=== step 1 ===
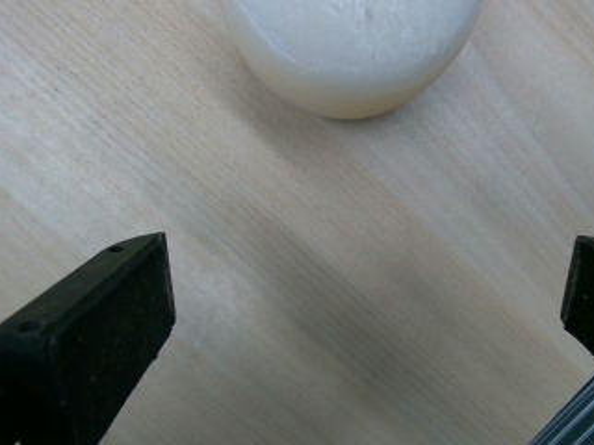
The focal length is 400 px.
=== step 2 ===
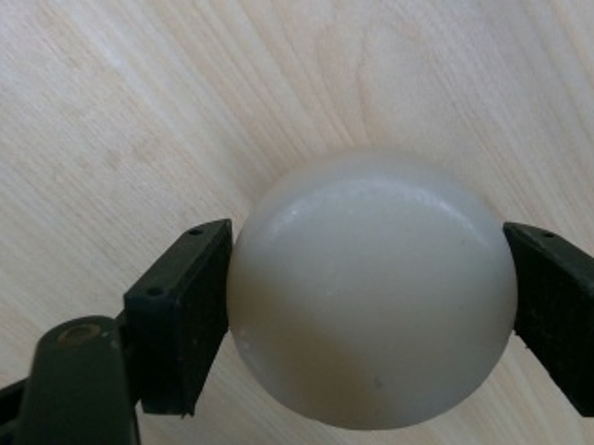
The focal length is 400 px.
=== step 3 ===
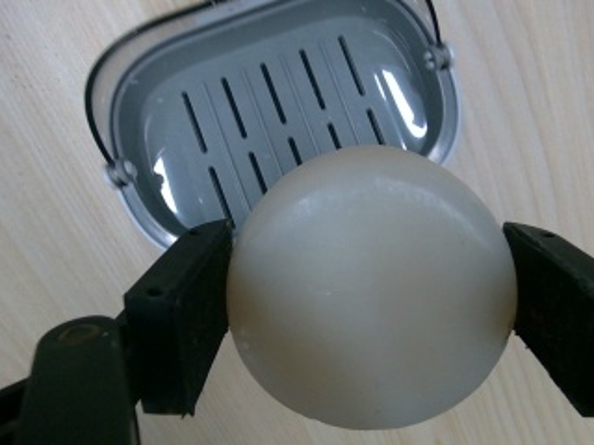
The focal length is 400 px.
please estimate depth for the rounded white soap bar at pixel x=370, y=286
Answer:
7.6 cm
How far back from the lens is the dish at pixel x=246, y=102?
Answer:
18.8 cm
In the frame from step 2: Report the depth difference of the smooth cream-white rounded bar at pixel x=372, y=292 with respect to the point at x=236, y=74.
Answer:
-5.0 cm
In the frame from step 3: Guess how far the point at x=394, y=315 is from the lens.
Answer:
7.6 cm
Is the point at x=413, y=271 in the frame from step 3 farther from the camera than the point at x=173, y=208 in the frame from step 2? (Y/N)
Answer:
N
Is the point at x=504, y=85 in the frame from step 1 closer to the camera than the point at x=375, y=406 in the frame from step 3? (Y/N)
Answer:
N
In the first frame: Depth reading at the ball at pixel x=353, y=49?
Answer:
9.1 cm
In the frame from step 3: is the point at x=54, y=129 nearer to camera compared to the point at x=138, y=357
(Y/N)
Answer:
N
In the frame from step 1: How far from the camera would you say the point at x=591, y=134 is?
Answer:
12.7 cm
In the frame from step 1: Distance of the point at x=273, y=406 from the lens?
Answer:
14.1 cm
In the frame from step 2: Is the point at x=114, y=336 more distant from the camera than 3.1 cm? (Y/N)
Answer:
Y
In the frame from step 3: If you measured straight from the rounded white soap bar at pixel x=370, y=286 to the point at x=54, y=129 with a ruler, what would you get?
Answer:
17.6 cm
